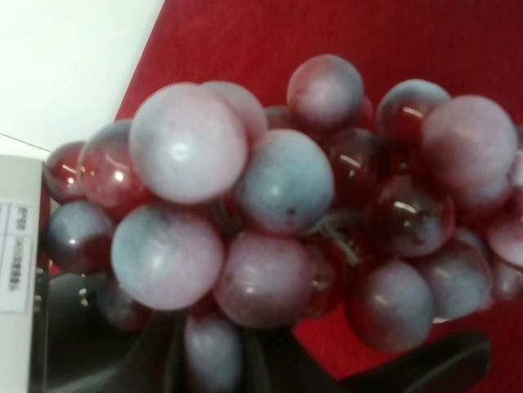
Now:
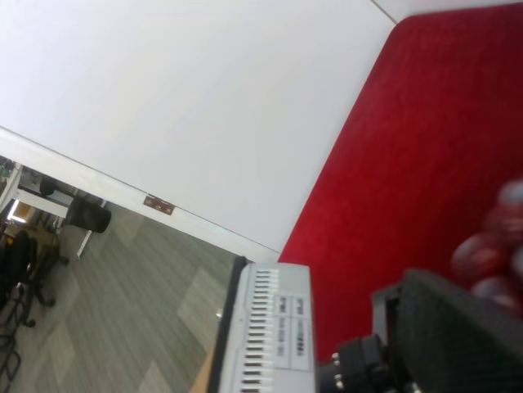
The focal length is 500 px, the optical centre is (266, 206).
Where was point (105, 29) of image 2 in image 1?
out of view
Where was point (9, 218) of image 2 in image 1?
out of view
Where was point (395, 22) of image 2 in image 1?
out of view
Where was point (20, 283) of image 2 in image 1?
out of view
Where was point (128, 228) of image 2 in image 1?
out of view
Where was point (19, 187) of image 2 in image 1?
out of view
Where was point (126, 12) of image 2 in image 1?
out of view
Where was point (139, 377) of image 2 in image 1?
out of view
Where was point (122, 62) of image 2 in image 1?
out of view
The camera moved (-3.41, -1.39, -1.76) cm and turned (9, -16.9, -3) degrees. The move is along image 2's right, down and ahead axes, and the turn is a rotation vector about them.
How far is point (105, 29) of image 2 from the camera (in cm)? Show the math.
Match in image 1: out of view, so can't triangulate
Depth ≈ 53.2 cm
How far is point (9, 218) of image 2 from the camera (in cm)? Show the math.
Match in image 1: out of view, so can't triangulate
Depth ≈ 223.4 cm
